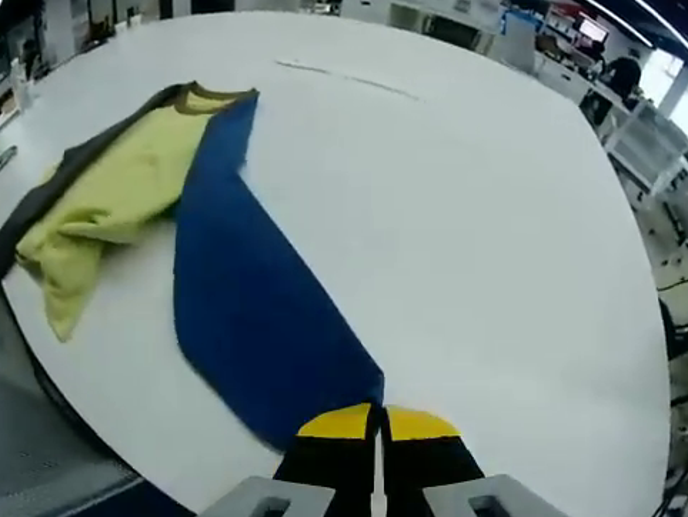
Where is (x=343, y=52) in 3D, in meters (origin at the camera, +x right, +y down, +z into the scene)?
(-0.015, -0.448, 0.546)

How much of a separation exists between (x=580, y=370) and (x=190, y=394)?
11.95 inches

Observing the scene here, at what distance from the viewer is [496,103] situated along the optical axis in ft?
1.592

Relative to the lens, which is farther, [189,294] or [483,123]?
[483,123]

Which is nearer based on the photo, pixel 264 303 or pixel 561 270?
pixel 264 303

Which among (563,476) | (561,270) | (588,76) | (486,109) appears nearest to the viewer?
(563,476)

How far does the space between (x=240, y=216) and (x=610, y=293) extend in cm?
38.2

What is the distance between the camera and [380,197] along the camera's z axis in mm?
278

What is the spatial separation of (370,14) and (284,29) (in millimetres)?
1632

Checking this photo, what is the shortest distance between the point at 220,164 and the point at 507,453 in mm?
336

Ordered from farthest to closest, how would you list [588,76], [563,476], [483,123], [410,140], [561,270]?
1. [588,76]
2. [483,123]
3. [410,140]
4. [561,270]
5. [563,476]

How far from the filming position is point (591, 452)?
0.143 meters

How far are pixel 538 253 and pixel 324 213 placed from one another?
8.46 inches

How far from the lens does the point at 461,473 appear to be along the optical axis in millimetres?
57

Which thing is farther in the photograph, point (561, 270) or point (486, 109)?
point (486, 109)

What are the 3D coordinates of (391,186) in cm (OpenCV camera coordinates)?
(4.6, -7.1, 28.9)

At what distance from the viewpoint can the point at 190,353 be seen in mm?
180

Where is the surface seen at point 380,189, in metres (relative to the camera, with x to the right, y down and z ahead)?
(0.034, -0.067, 0.286)

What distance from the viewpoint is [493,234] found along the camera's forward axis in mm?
266

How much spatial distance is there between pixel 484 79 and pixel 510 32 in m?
1.493

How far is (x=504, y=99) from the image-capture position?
1.690ft

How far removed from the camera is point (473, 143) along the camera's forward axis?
367 mm

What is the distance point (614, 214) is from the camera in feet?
1.098
